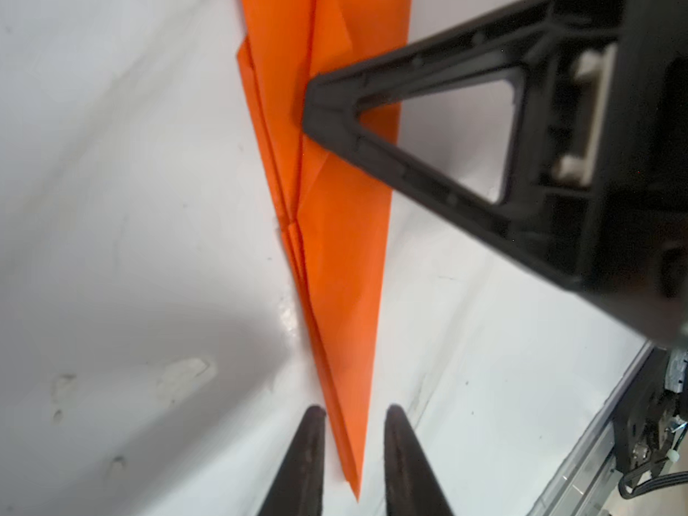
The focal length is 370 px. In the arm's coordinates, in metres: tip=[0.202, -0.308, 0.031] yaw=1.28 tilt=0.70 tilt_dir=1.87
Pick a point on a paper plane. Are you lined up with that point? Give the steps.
Paper plane: at (336, 250)
Spot straight below the gripper: (298, 383)
Error right in the picture ≈ 0.011 m
Error up in the picture ≈ 0.039 m
Picture right, in the arm's axes = (cos(yaw), sin(yaw)) = (cos(1.28), sin(1.28)) = (0.287, 0.958)
Picture up, in the arm's axes = (-sin(yaw), cos(yaw)) = (-0.958, 0.287)
Move = error right × picture right + error up × picture up = 0.011 × (0.287, 0.958) + 0.039 × (-0.958, 0.287) = (-0.034, 0.022) m
New position = tip + move = (0.202, -0.308) + (-0.034, 0.022) = (0.168, -0.286) m
Length of the move = √((-0.034)² + 0.022²) = 0.040 m
Lined up (within 0.02 m)? 0.040 ≥ 0.02, so no
